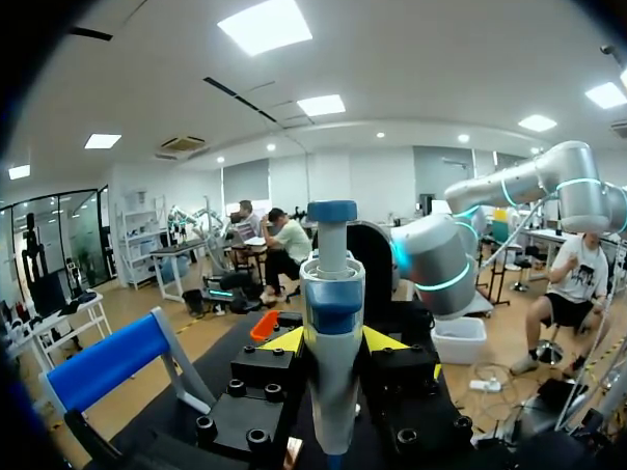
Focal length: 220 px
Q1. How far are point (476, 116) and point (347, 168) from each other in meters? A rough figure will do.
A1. approximately 3.2 metres

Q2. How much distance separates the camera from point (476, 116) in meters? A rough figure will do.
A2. approximately 2.5 metres

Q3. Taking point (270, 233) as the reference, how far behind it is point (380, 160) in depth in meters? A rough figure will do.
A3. approximately 2.1 metres

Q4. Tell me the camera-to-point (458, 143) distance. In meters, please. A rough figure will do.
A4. approximately 4.1 metres

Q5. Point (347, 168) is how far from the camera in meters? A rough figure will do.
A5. approximately 5.1 metres

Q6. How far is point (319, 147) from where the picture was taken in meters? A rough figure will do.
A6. approximately 5.0 metres

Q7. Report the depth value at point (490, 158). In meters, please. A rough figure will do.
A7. approximately 4.2 metres

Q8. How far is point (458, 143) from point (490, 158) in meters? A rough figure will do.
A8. approximately 1.2 metres

